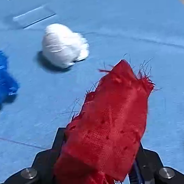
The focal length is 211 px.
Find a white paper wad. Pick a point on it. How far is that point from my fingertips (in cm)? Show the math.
Where the fingertips would meet: at (93, 134), depth ≈ 13.1 cm
White paper wad: at (64, 47), depth ≈ 26.0 cm
Ahead = object depth − fingertip depth = 26.0 − 13.1 = 12.9 cm
Right of the fingertips ≈ -3.6 cm
Down from the fingertips ≈ -7.5 cm
Straight-line distance = √(ahead² + right² + down²) = √(12.9² + (-3.6)² + (-7.5)²) = 15.3 cm
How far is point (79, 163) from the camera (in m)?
0.077
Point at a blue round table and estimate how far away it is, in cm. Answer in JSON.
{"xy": [129, 10], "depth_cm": 40.1}
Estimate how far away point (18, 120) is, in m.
0.226
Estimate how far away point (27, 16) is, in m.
0.361
